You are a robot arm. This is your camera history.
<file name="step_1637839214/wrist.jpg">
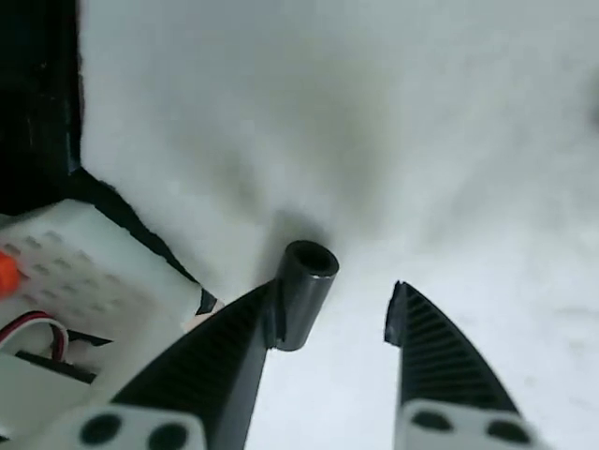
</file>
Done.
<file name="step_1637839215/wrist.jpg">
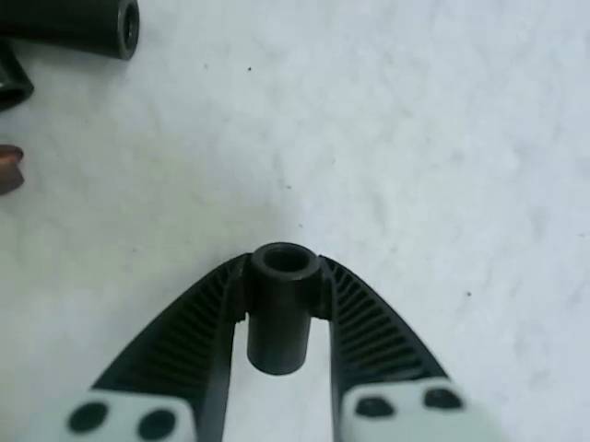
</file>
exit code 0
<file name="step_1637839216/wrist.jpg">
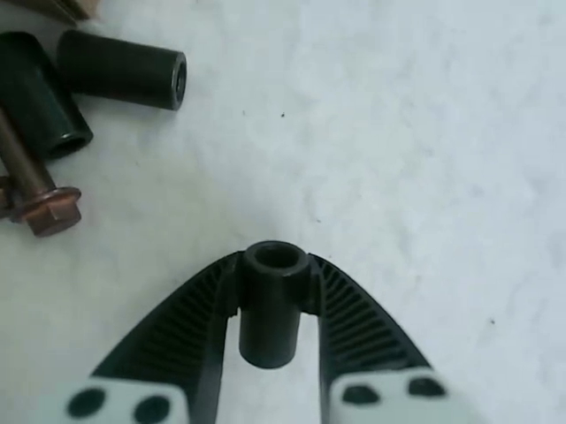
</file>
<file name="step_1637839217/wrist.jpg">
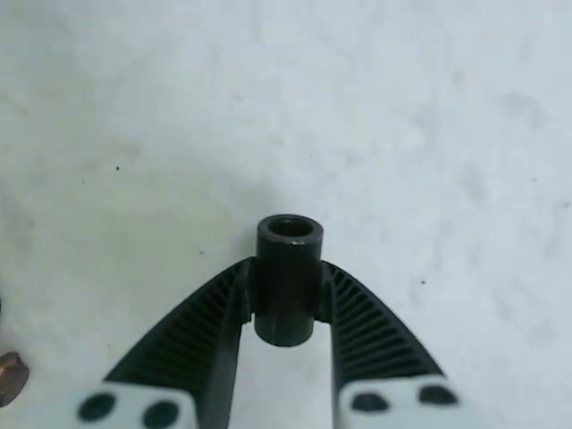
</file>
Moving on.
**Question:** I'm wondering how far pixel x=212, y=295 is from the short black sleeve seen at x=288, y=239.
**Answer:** About 2.5 centimeters.

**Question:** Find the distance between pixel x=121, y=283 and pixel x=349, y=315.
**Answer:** About 8.9 centimeters.

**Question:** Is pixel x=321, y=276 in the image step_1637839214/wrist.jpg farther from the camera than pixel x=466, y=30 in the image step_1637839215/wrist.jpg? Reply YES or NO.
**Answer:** NO.

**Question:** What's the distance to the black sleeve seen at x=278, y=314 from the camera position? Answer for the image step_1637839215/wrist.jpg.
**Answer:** About 12.2 centimeters.

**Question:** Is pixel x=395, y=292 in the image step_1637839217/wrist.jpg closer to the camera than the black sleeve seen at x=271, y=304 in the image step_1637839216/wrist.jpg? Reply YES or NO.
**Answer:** NO.

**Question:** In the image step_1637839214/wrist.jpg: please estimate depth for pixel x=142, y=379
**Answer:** About 8.8 centimeters.

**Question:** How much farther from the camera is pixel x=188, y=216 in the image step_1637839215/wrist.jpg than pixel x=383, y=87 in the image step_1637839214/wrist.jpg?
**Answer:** 3.5 centimeters.

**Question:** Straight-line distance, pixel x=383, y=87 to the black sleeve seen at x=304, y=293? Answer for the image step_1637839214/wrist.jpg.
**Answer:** About 6.4 centimeters.

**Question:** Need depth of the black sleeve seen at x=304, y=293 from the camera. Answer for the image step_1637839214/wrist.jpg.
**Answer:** About 12.9 centimeters.

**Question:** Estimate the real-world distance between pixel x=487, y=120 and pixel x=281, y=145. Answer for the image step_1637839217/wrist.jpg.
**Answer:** About 6.5 centimeters.

